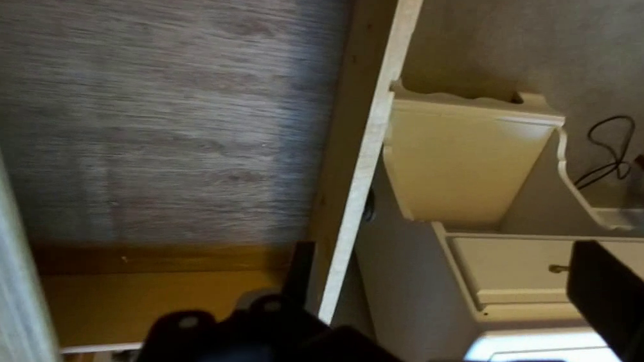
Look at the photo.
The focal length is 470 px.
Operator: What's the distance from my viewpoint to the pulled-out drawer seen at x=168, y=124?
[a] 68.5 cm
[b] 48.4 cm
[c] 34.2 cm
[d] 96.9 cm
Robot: c
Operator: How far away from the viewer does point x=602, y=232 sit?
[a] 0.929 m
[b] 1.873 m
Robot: a
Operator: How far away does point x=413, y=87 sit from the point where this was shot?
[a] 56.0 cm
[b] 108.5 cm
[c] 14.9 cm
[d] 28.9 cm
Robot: b
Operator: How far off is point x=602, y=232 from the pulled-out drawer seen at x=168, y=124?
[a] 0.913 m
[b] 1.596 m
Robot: a
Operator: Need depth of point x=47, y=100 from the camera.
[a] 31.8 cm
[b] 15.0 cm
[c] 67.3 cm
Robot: a
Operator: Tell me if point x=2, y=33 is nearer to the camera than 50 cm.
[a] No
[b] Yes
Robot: b
